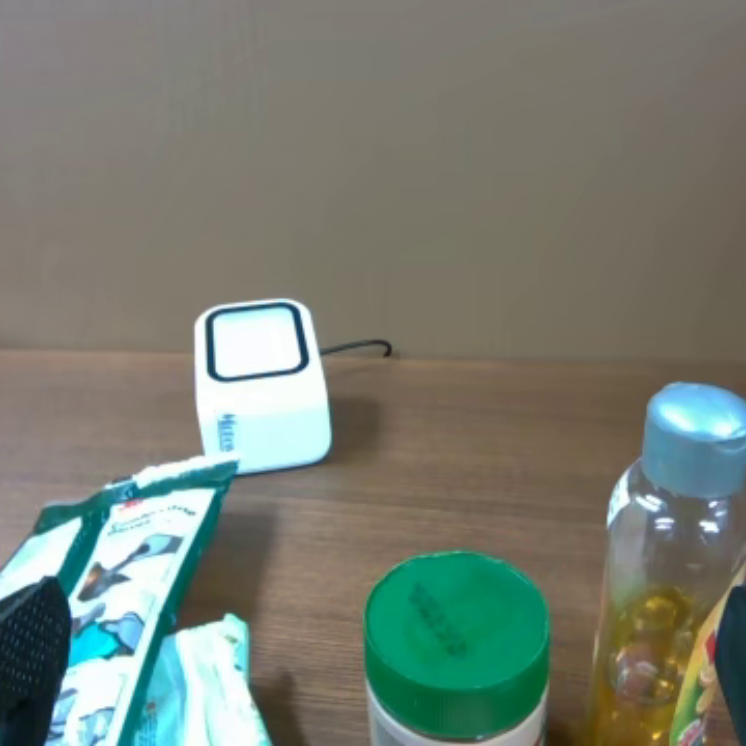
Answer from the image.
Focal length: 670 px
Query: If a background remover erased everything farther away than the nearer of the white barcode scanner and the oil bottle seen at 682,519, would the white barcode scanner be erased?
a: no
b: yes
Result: b: yes
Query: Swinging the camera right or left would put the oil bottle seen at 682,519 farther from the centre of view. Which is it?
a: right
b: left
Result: b: left
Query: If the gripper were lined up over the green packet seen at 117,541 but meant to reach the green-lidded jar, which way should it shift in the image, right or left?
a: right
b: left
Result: a: right
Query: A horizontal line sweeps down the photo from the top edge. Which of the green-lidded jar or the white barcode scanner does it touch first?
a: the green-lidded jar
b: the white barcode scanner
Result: b: the white barcode scanner
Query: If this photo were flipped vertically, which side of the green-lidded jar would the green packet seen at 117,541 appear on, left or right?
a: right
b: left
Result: b: left
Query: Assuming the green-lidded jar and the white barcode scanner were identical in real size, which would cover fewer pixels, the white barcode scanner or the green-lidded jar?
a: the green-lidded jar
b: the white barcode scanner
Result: b: the white barcode scanner
